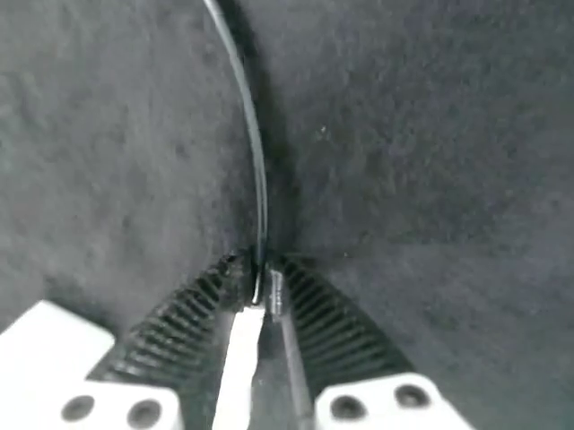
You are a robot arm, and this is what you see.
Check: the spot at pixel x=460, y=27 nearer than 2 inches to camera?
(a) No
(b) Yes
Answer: (a)
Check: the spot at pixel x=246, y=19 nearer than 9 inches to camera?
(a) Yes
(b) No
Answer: (a)
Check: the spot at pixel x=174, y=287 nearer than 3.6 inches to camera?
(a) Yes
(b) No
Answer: (b)
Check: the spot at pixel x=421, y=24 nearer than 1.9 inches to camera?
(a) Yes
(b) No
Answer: (b)
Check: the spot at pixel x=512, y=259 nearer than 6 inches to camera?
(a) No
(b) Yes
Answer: (b)
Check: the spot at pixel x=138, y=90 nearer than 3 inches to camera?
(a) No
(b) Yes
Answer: (a)
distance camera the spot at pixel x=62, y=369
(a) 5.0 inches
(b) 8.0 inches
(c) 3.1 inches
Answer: (a)
